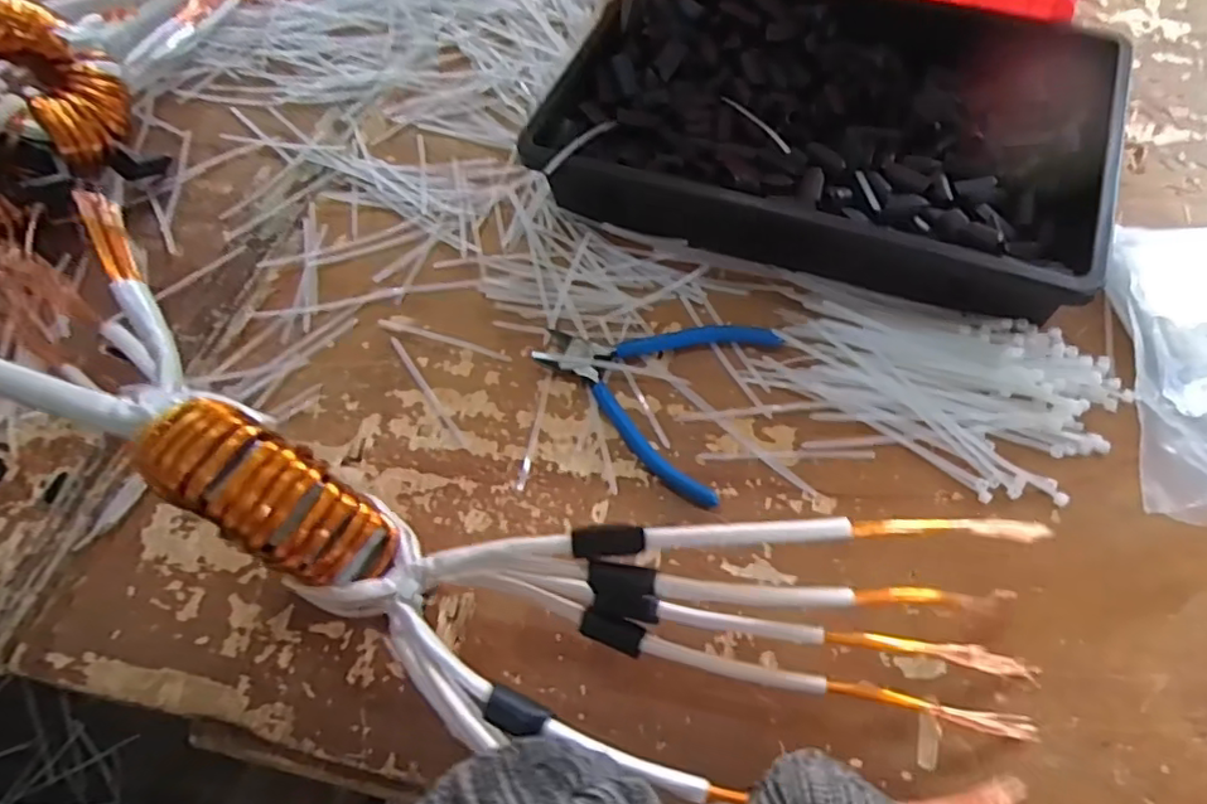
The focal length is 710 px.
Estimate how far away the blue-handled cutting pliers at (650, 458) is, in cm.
43.5
